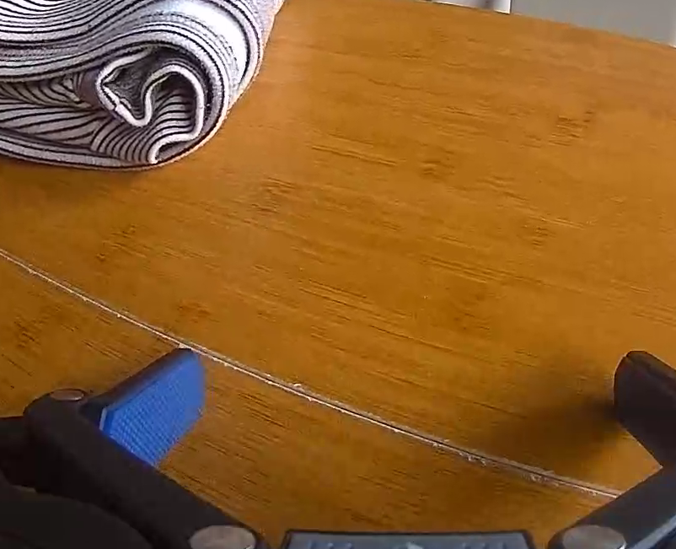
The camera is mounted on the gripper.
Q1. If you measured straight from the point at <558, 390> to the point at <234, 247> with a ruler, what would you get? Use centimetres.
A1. 10.8

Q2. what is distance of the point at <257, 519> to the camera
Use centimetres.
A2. 13.4

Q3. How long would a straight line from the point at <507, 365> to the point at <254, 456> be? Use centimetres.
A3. 6.8

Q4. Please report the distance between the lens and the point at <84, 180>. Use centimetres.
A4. 23.5

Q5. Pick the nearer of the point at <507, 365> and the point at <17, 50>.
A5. point at <507, 365>

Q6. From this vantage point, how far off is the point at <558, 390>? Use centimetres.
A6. 15.2

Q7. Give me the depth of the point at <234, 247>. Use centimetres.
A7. 20.1

